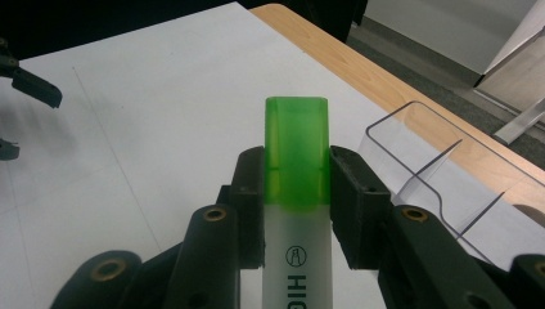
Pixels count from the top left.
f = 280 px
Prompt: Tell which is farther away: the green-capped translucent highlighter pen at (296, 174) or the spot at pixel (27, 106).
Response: the spot at pixel (27, 106)

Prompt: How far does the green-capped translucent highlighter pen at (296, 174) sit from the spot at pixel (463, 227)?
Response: 10.0 inches

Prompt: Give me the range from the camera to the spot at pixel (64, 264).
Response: 8.9 inches

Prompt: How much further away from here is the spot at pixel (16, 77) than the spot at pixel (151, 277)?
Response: 7.5 inches

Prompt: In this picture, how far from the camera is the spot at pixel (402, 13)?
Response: 62.0 inches

